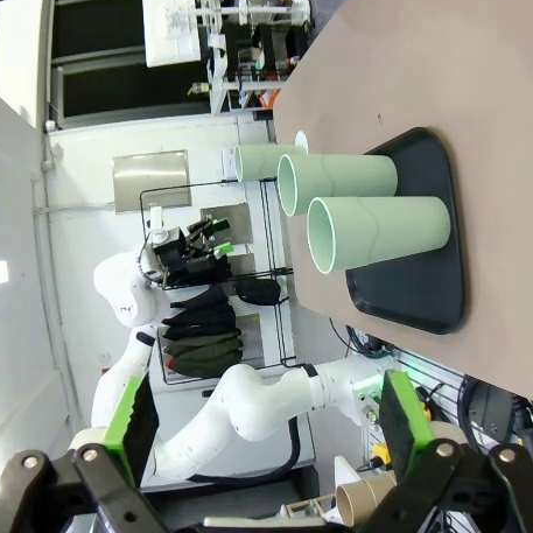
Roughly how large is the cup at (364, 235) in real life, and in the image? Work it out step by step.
Physical size ≈ 17.2 cm
Endpoints: (308, 235), (449, 235)
Apparent size = 449 - 308 = 141 px
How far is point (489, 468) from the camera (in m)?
0.10
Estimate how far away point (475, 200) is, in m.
0.42
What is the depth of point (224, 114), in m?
4.24
